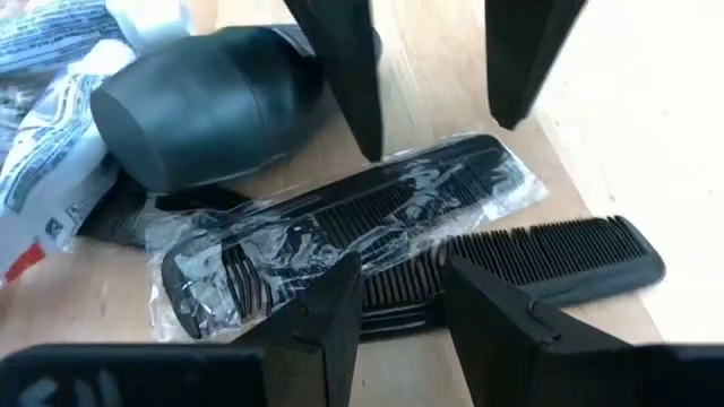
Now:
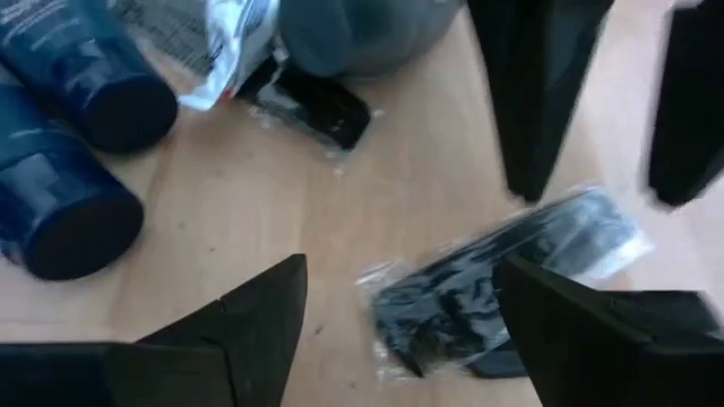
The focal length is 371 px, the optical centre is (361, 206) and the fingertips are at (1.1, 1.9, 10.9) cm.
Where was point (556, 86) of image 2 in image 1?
[348, 51]
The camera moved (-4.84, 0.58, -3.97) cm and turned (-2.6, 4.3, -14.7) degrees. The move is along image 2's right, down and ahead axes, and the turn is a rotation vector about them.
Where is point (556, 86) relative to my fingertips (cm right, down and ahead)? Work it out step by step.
In image 1: (348, 51)
Lens distortion: small
Without the rotation = (348, 51) rotated by (2.6, -4.3, 14.7) degrees = (363, 29)
Disparity in x = 363 - 556 = -193 px
Pixels from centre = 363 - 361 = 2 px
Depth = (focal length · move right - pixels from centre · move ahead) / disparity = (371 · (-4.84) - 2 · (-3.97)) / (-193) = (-1795.64 - (-7.94)) / (-193) = -1787.7 / (-193) = 9.3 cm
Right of the camera = (x - centre x) · depth / focal length = (556 - 361) · 9.3 / 371 = 4.9 cm
Down from the camera = (y - centre y) · depth / focal length = (86 - 206) · 9.3 / 371 = -3.0 cm
Offset = (right, down, depth) - fingertips = (4.9, -3.0, 9.3) - (1.1, 1.9, 10.9) = (3.8, -4.9, -1.6) cm
Between the fingers? no
